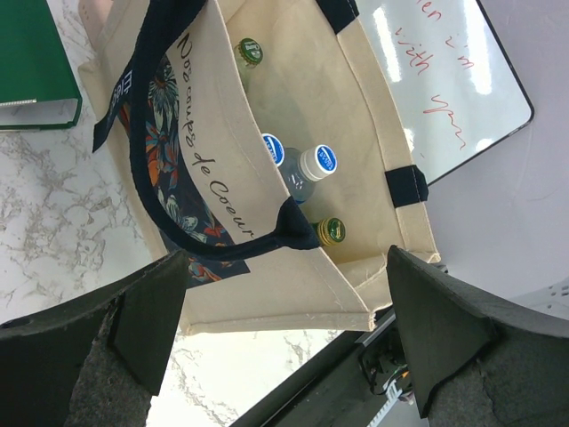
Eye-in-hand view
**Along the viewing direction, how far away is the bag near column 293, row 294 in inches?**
10.7

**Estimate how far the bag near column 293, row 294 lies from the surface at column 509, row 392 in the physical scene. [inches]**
8.3

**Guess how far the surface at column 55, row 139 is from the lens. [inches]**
14.5

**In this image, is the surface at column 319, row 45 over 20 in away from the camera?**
nope

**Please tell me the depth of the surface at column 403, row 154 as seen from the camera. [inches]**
13.4

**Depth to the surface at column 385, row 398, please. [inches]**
23.9

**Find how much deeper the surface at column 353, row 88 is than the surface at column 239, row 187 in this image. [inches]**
4.3

